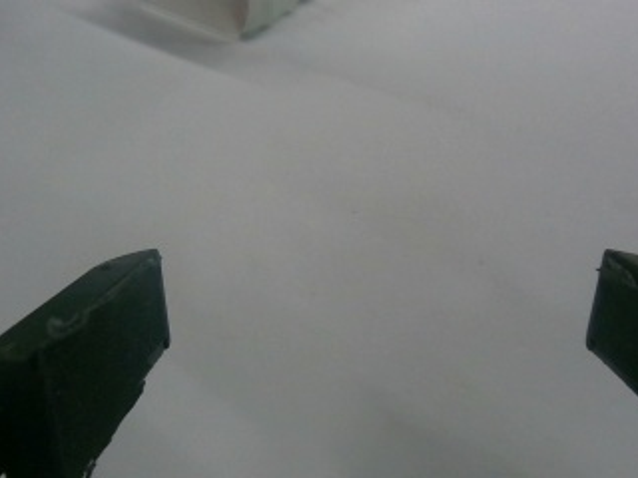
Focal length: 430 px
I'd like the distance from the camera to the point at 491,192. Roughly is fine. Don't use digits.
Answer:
twenty-one centimetres
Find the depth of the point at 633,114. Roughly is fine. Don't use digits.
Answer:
twenty-three centimetres
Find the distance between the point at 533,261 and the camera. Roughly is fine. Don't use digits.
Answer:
eighteen centimetres
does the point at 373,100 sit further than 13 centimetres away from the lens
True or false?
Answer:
true
